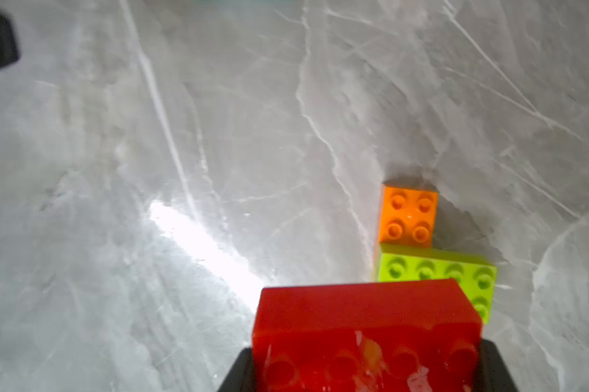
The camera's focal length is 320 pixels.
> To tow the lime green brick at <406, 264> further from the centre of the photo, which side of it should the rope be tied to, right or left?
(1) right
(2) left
(1)
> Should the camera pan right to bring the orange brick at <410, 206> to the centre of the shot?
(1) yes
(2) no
(1)
